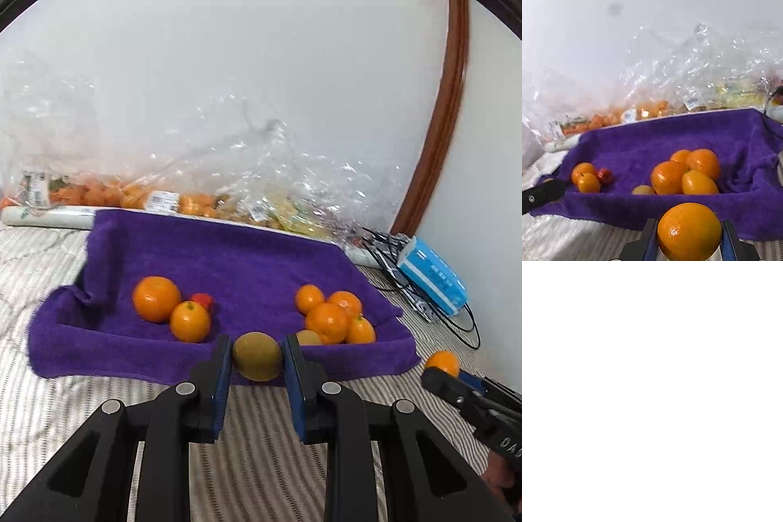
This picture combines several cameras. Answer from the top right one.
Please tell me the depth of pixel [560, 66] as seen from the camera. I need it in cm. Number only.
62.3
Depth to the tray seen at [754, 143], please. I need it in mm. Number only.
224
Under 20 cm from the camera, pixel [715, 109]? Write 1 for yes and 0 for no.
0
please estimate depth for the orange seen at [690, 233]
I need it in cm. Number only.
9.0
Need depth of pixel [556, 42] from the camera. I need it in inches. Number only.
23.3
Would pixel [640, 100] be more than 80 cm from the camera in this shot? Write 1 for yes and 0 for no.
0
